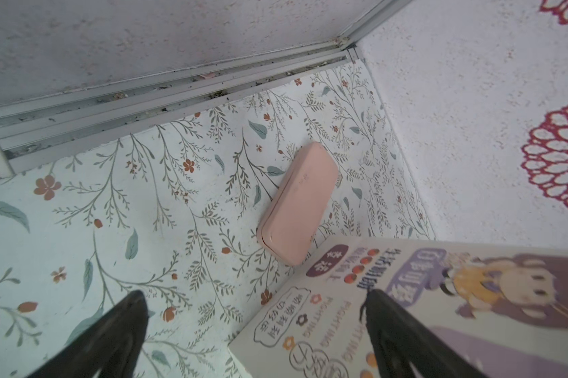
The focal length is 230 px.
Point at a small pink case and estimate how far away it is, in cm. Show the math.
Position in the image: (298, 204)
Endpoints: (275, 257), (322, 146)
Size in the image = √((322 − 275)² + (257 − 146)²) = 121 px
True size ≈ 16.3 cm
Depth = focal length × true size / size in the image = 230 × 16.3 / 121 = 31.0 cm
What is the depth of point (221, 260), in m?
0.262
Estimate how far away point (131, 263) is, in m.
0.216
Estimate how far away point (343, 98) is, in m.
0.445
